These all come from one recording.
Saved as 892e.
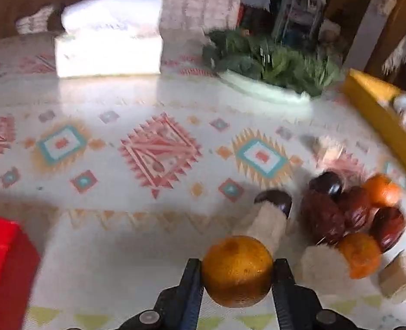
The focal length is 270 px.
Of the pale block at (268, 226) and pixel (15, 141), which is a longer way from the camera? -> pixel (15, 141)
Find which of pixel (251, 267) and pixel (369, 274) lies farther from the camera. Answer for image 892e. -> pixel (369, 274)
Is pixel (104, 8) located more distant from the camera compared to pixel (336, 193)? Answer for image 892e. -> Yes
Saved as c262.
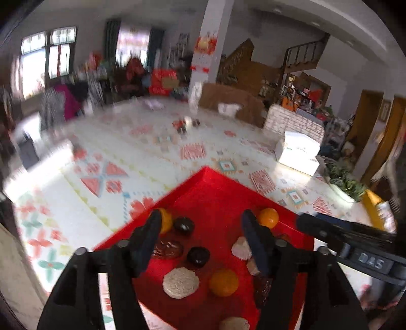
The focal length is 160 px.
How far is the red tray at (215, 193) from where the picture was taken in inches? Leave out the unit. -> 11.0
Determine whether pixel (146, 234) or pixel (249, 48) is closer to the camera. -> pixel (146, 234)
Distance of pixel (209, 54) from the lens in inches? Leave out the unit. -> 79.2
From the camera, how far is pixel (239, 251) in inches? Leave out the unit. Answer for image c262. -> 6.9
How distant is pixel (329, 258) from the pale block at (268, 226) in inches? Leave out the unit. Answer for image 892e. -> 1.6
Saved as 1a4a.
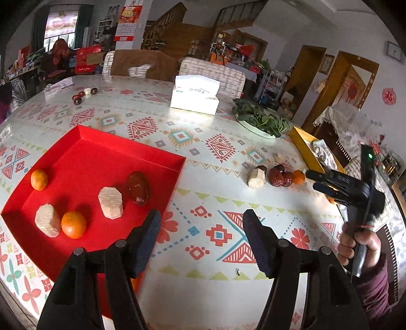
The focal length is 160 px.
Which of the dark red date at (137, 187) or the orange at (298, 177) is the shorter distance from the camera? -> dark red date
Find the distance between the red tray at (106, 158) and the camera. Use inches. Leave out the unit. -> 9.1
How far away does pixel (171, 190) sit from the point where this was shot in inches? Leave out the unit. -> 8.9
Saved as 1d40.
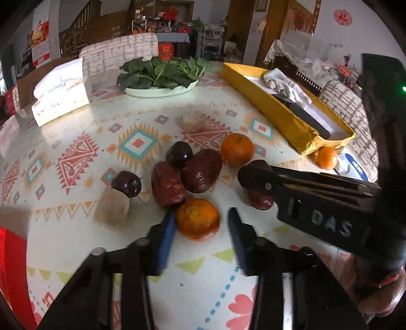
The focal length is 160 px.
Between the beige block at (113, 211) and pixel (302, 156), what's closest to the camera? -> beige block at (113, 211)
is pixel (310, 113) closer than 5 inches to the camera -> No
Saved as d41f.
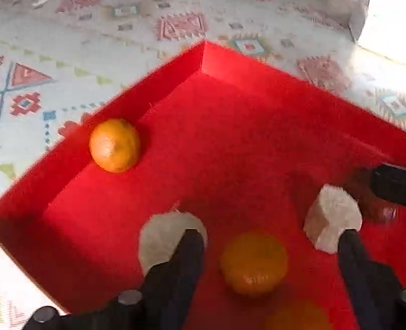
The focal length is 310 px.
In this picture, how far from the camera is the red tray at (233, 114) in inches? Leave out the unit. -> 9.8
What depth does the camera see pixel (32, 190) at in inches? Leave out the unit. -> 6.3
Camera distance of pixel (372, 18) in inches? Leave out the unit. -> 13.9
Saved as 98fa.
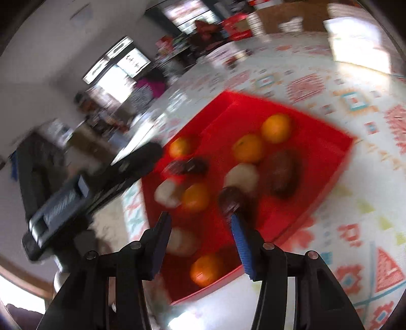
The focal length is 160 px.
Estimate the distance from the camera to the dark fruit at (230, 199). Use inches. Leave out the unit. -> 5.6
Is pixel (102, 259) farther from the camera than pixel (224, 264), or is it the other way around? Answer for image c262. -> pixel (224, 264)
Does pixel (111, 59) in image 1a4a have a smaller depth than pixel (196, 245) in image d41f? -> No
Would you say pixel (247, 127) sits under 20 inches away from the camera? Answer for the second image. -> No
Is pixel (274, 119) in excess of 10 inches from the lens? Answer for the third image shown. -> Yes
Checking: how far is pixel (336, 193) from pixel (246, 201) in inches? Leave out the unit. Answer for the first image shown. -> 2.8
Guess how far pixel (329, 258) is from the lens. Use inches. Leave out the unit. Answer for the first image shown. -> 5.1
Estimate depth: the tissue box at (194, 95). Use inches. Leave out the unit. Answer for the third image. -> 15.9
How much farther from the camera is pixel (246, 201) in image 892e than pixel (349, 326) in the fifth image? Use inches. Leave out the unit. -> 2.2
